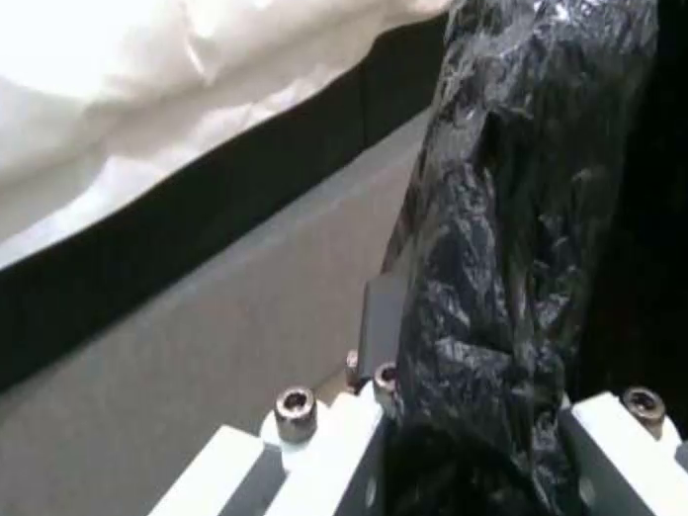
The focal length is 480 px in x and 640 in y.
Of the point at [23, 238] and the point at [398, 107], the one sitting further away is the point at [398, 107].
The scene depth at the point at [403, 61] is 0.595 m.
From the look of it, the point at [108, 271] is 0.366 m from the camera.
